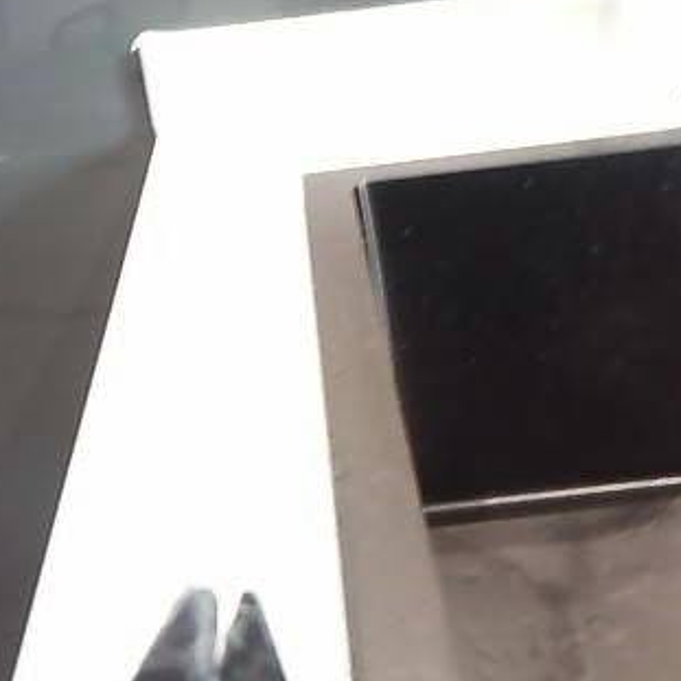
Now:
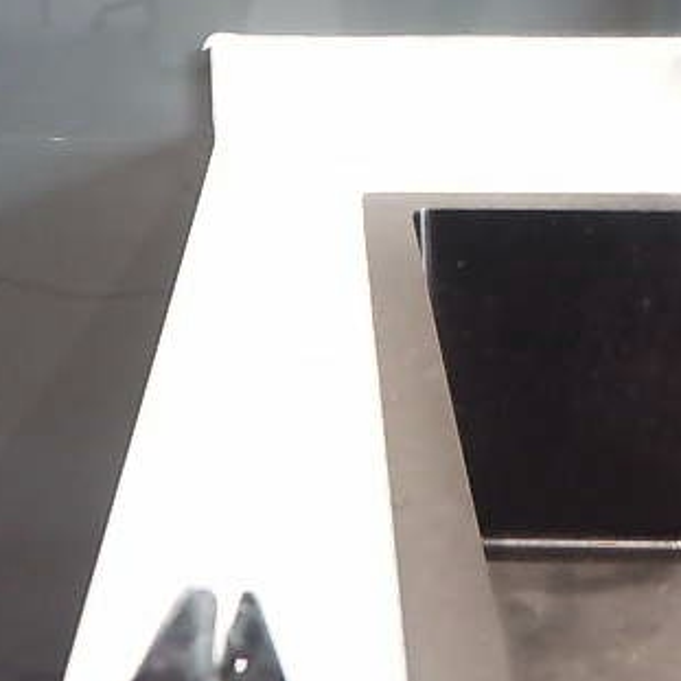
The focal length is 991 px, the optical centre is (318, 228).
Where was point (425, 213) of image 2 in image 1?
[365, 187]
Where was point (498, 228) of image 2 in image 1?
[439, 193]
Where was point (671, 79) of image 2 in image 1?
[601, 23]
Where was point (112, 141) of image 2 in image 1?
[55, 154]
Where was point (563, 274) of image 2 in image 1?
[511, 230]
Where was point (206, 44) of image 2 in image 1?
[135, 44]
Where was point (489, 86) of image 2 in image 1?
[423, 52]
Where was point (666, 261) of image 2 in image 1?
[611, 204]
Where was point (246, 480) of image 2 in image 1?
[189, 475]
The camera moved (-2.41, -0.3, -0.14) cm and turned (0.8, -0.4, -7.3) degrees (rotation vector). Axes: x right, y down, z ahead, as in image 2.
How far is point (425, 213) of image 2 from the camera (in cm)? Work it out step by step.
In image 1: (365, 187)
Lens distortion: small
Without the rotation = (365, 187) rotated by (-0.8, 0.4, 7.3) degrees = (376, 208)
Shift in x = 376 - 425 = -49 px
Pixels from centre = 376 - 318 = 58 px
Depth = (focal length * move right - pixels from centre * move ahead) / shift = (991 * (-2.41) - 58 * (-0.14)) / (-49) = (-2388.31 - (-8.12)) / (-49) = -2380.19 / (-49) = 48.6 cm
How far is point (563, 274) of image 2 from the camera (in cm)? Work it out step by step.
In image 1: (511, 230)
Lens distortion: small
Without the rotation = (511, 230) rotated by (-0.8, 0.4, 7.3) degrees = (516, 269)
Shift in x = 516 - 563 = -47 px
Pixels from centre = 516 - 318 = 198 px
Depth = (focal length * move right - pixels from centre * move ahead) / shift = (991 * (-2.41) - 198 * (-0.14)) / (-47) = (-2388.31 - (-27.72)) / (-47) = -2360.59 / (-47) = 50.2 cm
